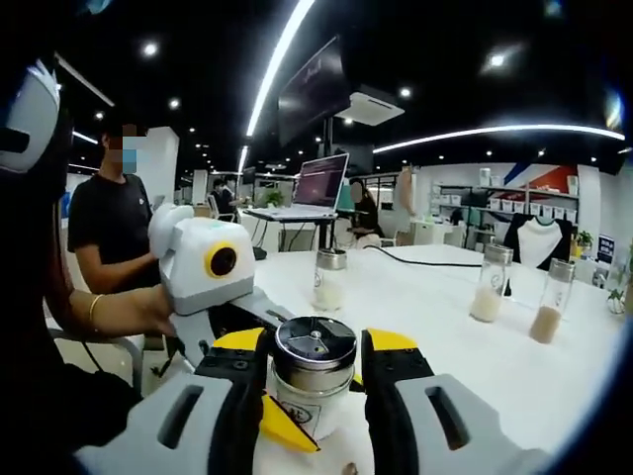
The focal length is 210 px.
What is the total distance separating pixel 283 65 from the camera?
6.896ft

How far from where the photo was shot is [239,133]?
15.042 feet

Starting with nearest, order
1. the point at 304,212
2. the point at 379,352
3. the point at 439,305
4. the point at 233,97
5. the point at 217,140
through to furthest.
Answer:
the point at 379,352
the point at 439,305
the point at 304,212
the point at 233,97
the point at 217,140

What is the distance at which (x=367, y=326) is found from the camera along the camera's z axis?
26.3 centimetres

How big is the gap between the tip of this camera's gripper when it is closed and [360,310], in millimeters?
201

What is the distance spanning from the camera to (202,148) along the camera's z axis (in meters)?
5.276

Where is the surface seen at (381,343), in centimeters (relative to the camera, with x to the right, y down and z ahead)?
(3.1, 5.0, 8.5)

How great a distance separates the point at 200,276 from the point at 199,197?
6211 millimetres

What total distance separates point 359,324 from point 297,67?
3098mm

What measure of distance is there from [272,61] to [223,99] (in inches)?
70.26

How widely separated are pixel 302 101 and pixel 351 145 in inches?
51.35

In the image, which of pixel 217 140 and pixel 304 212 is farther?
pixel 217 140

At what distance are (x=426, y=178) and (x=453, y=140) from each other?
4.718 ft

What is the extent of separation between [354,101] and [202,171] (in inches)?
186.01

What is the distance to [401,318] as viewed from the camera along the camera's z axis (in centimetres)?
28.0

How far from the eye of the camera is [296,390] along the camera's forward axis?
8.6cm

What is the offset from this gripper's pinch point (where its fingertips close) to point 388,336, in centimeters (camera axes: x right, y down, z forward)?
(2.6, -0.6, -3.7)

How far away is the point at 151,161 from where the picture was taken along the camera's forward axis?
10.949 ft

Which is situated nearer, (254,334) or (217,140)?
(254,334)

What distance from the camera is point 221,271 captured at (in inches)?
5.64

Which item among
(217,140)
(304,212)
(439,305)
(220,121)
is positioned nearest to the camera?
(439,305)

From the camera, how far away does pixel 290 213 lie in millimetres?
753

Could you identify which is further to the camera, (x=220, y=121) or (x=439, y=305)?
(x=220, y=121)

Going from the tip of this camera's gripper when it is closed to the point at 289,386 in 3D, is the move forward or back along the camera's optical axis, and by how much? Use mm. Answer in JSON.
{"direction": "back", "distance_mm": 41}

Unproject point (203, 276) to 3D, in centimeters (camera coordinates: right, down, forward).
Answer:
(-7.9, 2.8, 13.2)

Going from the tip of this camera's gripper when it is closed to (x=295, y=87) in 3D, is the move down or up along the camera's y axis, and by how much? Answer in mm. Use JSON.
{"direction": "up", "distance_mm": 802}

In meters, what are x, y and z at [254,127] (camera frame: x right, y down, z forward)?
(-1.314, -2.447, 4.035)
